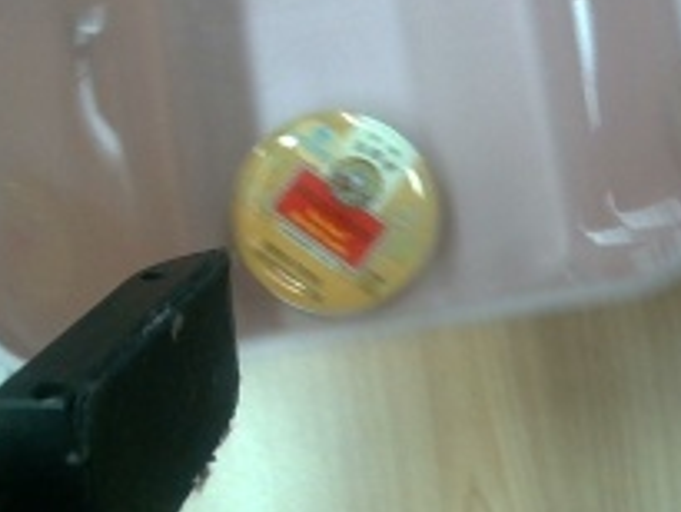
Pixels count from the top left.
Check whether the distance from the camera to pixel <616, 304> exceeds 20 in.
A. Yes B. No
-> B
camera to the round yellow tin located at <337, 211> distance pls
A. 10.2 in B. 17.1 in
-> A
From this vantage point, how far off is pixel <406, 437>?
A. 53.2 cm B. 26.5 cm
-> B
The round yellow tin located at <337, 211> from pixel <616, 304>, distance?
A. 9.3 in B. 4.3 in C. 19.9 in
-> B
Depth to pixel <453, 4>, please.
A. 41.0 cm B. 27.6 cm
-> B
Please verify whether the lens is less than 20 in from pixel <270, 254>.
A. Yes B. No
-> A
